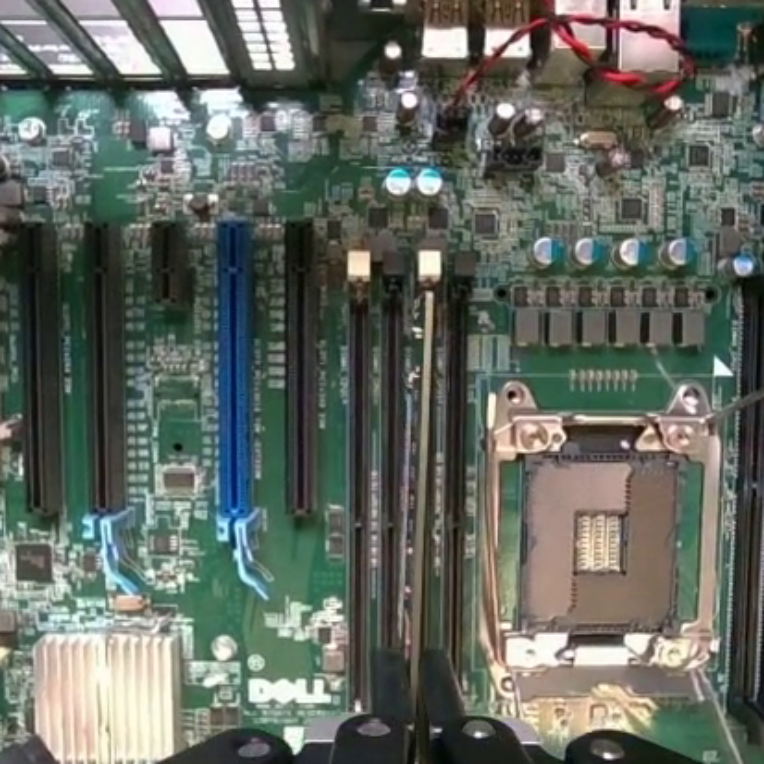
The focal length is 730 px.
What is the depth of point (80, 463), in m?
0.235
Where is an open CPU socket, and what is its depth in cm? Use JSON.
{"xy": [607, 541], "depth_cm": 23.6}
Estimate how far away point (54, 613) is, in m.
0.238
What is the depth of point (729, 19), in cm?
21.5
